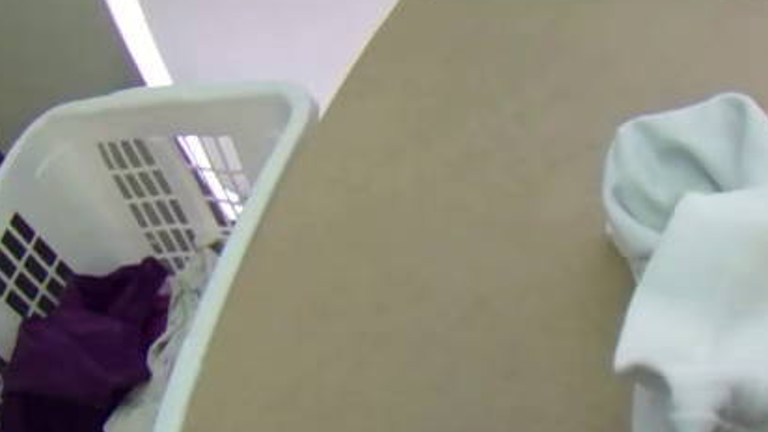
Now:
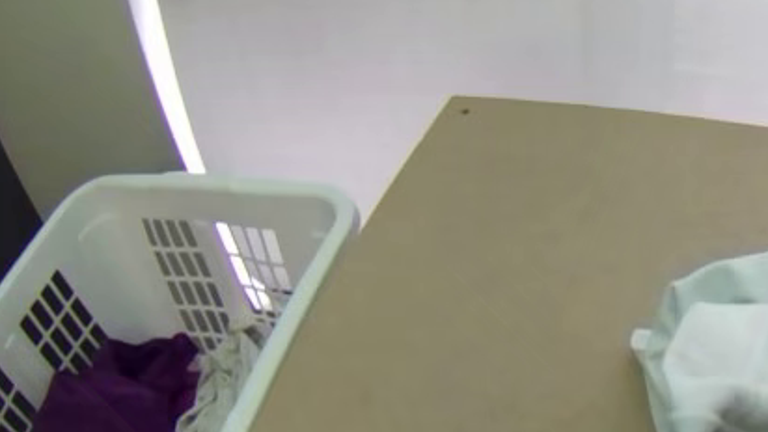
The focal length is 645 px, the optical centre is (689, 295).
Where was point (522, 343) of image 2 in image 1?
[494, 236]
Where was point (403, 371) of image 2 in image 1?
[365, 277]
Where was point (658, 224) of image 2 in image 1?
[643, 97]
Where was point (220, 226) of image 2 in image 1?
[178, 139]
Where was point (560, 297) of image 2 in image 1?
[534, 182]
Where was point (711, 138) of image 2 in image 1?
[698, 5]
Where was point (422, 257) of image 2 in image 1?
[383, 149]
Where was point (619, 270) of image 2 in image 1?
[600, 150]
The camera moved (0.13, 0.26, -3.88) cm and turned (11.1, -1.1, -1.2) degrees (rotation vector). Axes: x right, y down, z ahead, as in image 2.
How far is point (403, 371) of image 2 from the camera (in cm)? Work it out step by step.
Match in image 1: (365, 277)
Lens distortion: too large to triangulate
Depth by eye ≈ 34.3 cm
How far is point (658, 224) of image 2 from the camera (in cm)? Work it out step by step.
Match in image 1: (643, 97)
Lens distortion: small
Corrected for the turn = (643, 97) rotated by (-11.1, 1.1, 1.2) degrees = (660, 227)
Disparity in y = 227 - 224 = 3 px, too small to triangulate
Depth by eye ≈ 44.4 cm
